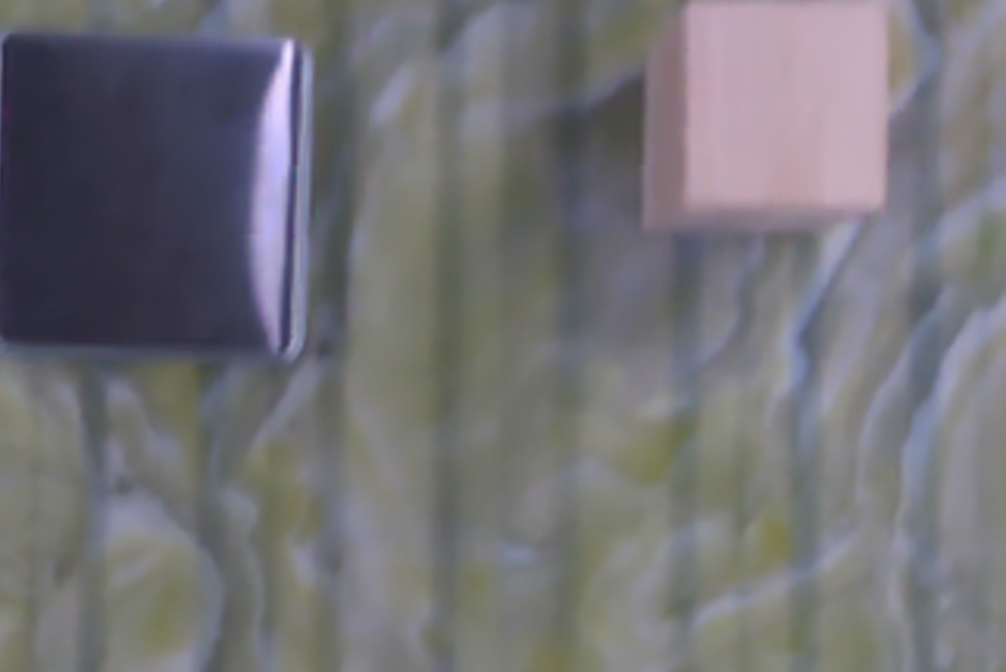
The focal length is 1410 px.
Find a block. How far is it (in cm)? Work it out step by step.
Position in the image: (766, 82)
Opposite edges: (648, 114), (885, 114)
Apparent size = 885 - 648 = 237 px
Actual size ≈ 7.1 cm
Distance = focal length * actual size / apparent size = 1410 * 7.1 / 237 = 42.2 cm
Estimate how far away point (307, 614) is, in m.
0.476
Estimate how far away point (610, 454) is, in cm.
47.6
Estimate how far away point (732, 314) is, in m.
0.477
